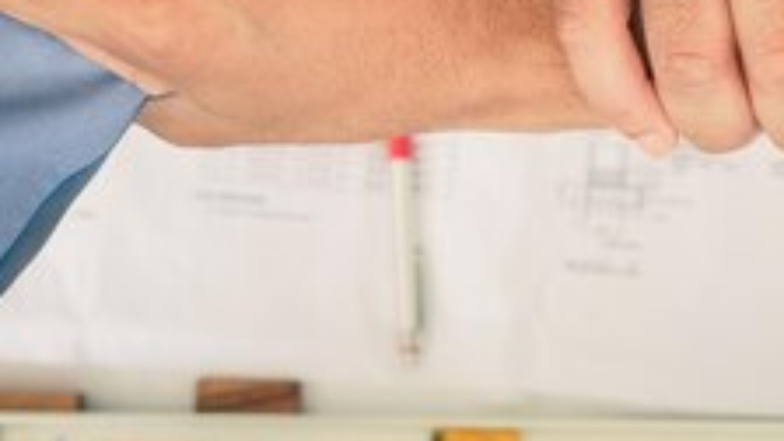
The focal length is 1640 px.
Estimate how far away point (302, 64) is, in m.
0.542
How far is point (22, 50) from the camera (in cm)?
51.7
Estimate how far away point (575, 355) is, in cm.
67.6
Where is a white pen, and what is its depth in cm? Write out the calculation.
Position in the image: (407, 246)
Edge pixels: (400, 138), (411, 362)
Span in the image = √((411 − 400)² + (362 − 138)²) = 224 px
Actual span ≈ 9.3 cm
Distance from the camera = focal length × actual span / span in the image = 1640 × 9.3 / 224 = 68.1 cm
